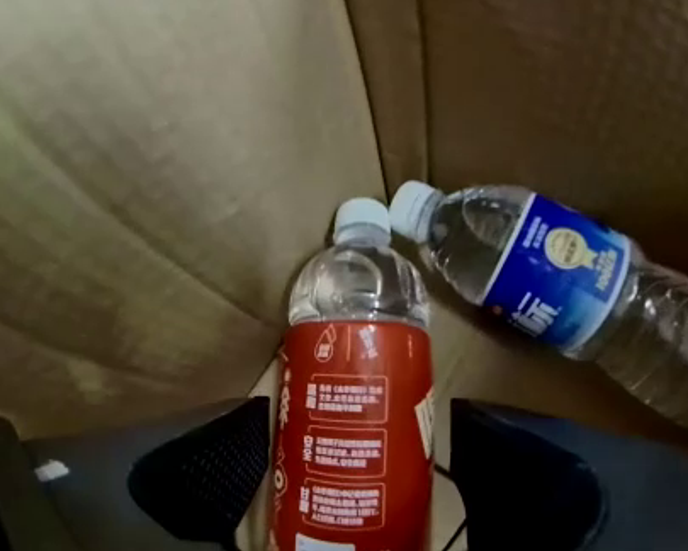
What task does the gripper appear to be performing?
Picking up a bottle
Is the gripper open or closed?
The gripper is open, with its two fingers apart.
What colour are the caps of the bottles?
White
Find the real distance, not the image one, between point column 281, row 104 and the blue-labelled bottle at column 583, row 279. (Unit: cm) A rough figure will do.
13cm
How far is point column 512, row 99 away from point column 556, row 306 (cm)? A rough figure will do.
8cm
